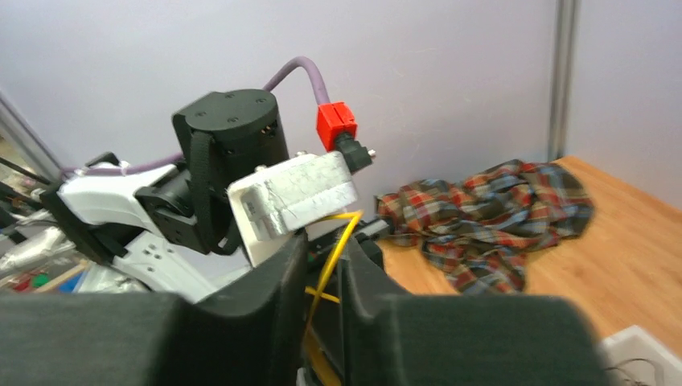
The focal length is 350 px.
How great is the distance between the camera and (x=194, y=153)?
0.205 m

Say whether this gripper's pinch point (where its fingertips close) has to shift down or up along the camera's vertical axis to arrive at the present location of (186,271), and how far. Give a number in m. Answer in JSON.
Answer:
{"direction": "down", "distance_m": 0.091}

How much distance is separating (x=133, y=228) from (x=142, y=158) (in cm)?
26.1

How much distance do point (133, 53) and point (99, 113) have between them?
0.127 meters

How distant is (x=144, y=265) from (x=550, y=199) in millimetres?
698

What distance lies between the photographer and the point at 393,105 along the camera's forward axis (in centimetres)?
71.9

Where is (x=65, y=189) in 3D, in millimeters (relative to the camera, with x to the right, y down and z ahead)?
(-300, -2, 377)

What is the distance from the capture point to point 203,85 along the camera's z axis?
61.8 cm

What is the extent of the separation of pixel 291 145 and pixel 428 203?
0.300 metres

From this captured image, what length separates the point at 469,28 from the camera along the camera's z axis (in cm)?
67.3

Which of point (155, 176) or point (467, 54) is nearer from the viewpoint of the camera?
point (155, 176)

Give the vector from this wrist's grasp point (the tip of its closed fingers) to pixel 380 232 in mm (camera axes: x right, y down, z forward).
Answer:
(31, 5, 55)

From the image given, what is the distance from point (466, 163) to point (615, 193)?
298 millimetres

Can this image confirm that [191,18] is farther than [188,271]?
Yes

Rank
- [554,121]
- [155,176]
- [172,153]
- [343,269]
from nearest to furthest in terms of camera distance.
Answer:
[343,269] < [155,176] < [172,153] < [554,121]

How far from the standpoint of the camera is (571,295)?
55.6 centimetres

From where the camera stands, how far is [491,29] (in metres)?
0.684

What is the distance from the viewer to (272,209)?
0.131m

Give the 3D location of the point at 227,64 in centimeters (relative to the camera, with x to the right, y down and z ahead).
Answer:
(-19.6, -22.4, 61.0)

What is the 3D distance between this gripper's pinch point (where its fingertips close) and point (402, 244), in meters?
0.608

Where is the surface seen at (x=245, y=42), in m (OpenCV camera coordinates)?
(-0.160, -0.260, 0.600)

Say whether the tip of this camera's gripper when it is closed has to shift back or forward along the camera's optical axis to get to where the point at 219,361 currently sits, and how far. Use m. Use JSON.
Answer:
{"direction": "back", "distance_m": 0.103}

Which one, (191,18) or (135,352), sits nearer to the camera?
(135,352)

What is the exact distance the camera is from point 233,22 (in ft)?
1.904

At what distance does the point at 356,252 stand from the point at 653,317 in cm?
61.7

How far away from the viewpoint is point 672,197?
63.1cm

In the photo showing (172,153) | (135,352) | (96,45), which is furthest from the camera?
(172,153)
